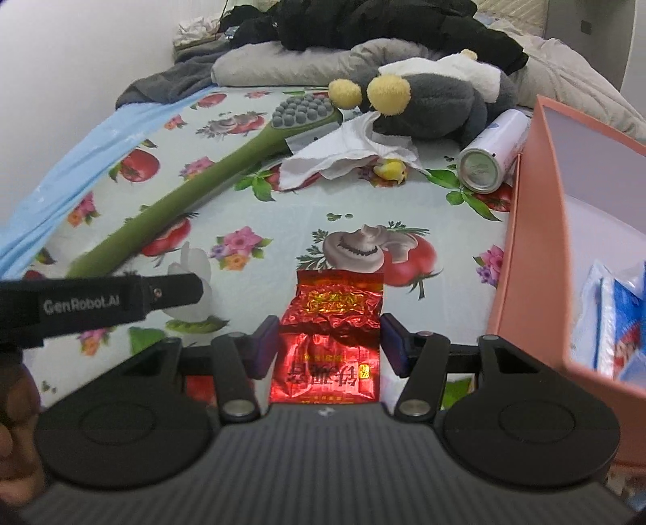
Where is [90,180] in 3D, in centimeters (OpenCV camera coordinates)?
(-42.6, -12.8, 40.2)

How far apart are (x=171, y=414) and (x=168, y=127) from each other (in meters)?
0.54

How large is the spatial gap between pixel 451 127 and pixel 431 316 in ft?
0.84

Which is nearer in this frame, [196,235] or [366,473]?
[366,473]

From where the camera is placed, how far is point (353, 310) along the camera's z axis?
0.498 ft

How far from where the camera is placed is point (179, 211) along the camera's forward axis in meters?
0.31

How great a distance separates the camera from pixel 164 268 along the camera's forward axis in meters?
0.27

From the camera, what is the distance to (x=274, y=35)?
656 mm

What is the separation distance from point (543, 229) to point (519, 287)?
0.04 metres

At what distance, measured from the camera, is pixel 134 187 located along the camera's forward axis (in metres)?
0.36

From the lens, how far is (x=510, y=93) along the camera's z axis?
0.36 metres

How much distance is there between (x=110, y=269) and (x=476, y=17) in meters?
1.24

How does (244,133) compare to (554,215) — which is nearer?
(554,215)

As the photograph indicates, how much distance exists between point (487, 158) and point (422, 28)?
37.5 cm

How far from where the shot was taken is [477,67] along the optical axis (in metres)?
0.35

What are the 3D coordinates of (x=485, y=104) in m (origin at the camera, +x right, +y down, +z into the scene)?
(0.237, -0.221, 0.364)

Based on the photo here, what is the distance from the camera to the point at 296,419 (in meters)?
0.06

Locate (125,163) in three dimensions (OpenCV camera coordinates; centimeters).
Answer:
(-30.3, -13.3, 36.2)

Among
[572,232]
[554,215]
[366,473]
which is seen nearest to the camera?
[366,473]

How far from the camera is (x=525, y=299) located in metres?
0.14

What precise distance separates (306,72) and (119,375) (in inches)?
25.30

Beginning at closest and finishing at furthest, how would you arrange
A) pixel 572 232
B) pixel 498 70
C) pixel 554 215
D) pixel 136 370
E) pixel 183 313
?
1. pixel 136 370
2. pixel 554 215
3. pixel 183 313
4. pixel 572 232
5. pixel 498 70
